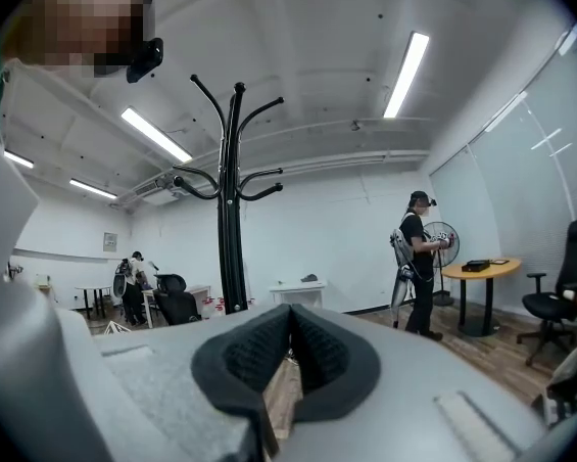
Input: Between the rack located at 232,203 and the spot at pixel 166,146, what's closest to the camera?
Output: The rack located at 232,203
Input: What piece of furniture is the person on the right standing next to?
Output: The person on the right is standing next to a round-topped table.
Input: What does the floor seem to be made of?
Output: The floor seems to be made of wood or wood-look planks.
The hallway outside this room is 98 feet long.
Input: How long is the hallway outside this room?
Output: The hallway outside this room is 98 feet long.
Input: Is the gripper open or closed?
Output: The gripper looks open, with a gap between its two dark fingers.
